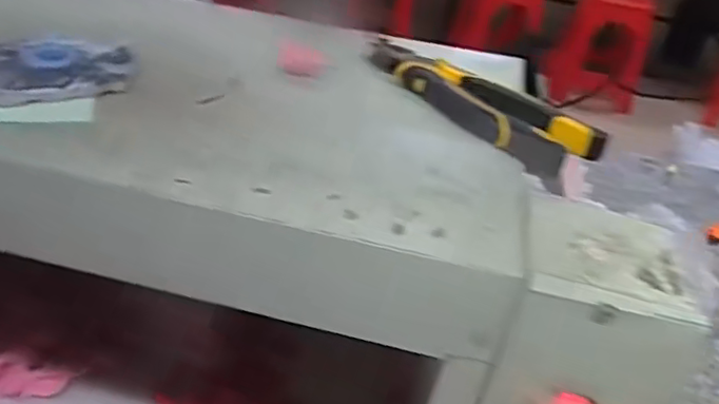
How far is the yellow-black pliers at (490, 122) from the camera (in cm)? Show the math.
Edge pixels: (372, 48), (600, 159)
Actual size parallel to the image plane ~ 16.3 cm
Apparent size = sqrt((600 - 372)**2 + (159 - 48)**2) = 254 px
Focal length ~ 640 px
Distance from the camera = focal length * actual size / apparent size = 640 * 16.3 / 254 = 41.1 cm
